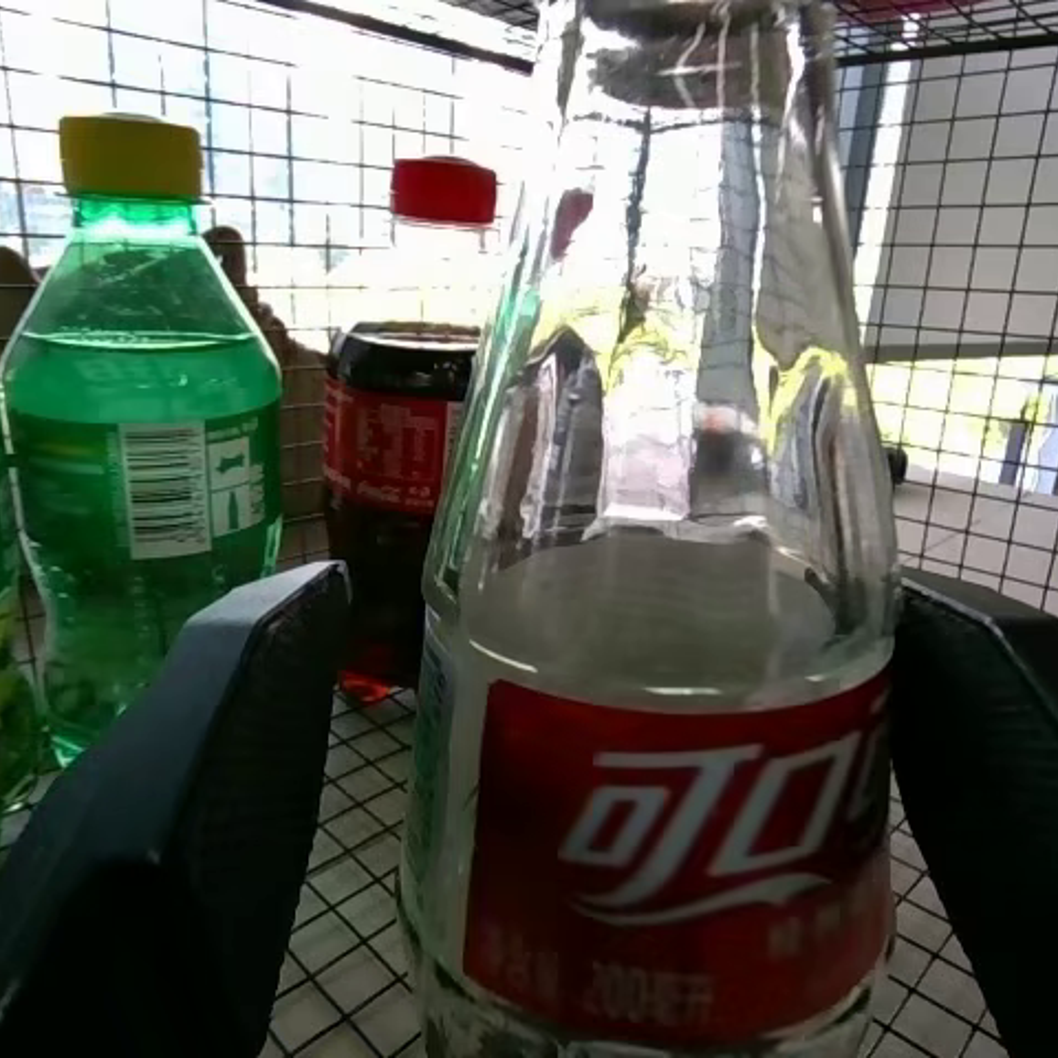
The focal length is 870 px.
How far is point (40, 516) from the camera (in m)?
0.19
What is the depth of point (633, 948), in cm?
7.3
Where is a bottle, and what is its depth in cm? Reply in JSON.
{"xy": [142, 384], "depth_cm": 18.6}
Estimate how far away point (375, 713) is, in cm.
26.9
